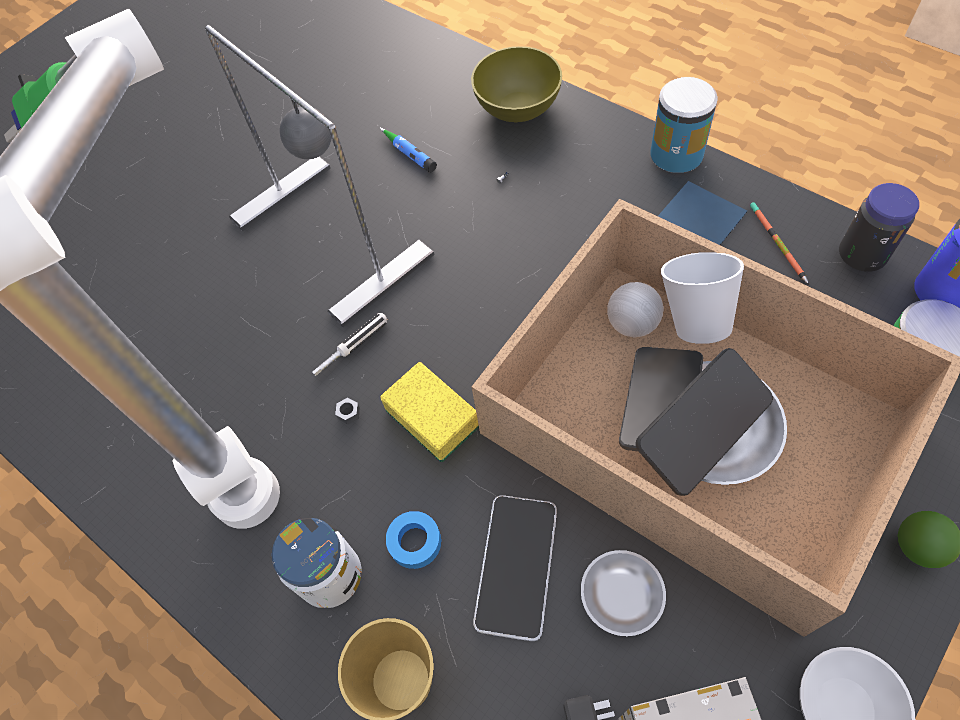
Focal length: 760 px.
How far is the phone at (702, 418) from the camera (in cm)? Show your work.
Real size: about 7.7 cm
Edges: (678, 395), (731, 446)
Apparent size = sqrt((731 - 678)^2 + (446 - 395)^2) = 74 px
Distance from the camera = focal length * real size / apparent size = 760 * 7.7 / 74 = 79.1 cm
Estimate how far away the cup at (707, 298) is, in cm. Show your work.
Real size: about 7.1 cm
Edges: (668, 298), (737, 298)
Apparent size = 737 - 668 = 69 px
Distance from the camera = focal length * real size / apparent size = 760 * 7.1 / 69 = 78.2 cm
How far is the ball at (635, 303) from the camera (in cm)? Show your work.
Real size: about 6.4 cm
Edges: (635, 282), (635, 336)
Apparent size = 336 - 282 = 54 px
Distance from the camera = focal length * real size / apparent size = 760 * 6.4 / 54 = 90.1 cm
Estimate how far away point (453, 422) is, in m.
0.866
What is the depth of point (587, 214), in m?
1.048
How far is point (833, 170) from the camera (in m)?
2.101
